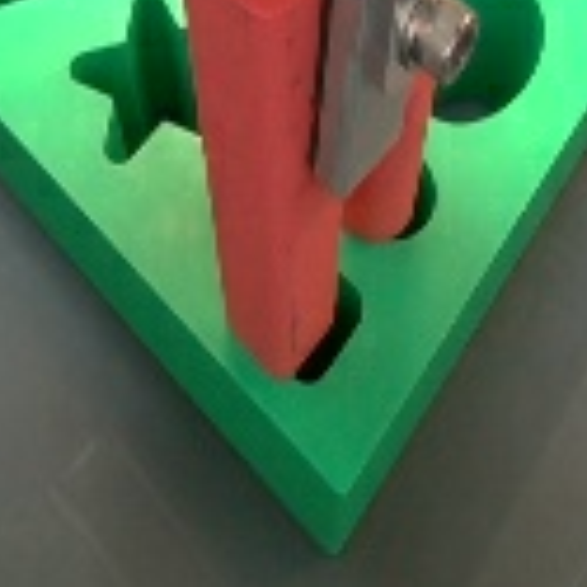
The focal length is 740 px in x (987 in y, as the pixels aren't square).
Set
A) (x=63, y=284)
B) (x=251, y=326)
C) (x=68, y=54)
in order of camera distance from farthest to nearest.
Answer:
1. (x=63, y=284)
2. (x=68, y=54)
3. (x=251, y=326)

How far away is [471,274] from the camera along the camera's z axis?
0.686 feet

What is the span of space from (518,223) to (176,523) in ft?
0.41

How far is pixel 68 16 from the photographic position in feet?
0.80

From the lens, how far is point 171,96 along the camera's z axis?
0.28 meters

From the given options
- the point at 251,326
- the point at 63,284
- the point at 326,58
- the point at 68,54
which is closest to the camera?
the point at 326,58

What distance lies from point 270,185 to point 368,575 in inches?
4.83

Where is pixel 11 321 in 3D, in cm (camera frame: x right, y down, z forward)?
(-10.1, 0.7, 25.7)

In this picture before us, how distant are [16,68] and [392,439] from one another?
0.15 metres

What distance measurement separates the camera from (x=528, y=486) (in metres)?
0.24

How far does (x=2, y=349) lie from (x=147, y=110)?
84mm

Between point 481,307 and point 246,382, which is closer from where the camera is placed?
point 246,382

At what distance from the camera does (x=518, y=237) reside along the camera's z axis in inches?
9.37

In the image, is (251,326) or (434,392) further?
(434,392)

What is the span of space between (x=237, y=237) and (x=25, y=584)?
122 millimetres

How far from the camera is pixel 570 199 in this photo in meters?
0.28

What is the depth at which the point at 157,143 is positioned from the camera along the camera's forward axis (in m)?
0.23

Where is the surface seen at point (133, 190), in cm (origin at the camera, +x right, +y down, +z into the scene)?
(-4.8, -2.3, 21.8)

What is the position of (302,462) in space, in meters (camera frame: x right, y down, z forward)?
(0.002, 0.033, 0.194)

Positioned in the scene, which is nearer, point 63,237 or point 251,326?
point 251,326

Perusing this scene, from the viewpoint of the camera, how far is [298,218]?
151 mm

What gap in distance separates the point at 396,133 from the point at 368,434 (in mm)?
69

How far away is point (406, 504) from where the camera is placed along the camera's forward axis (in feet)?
0.77
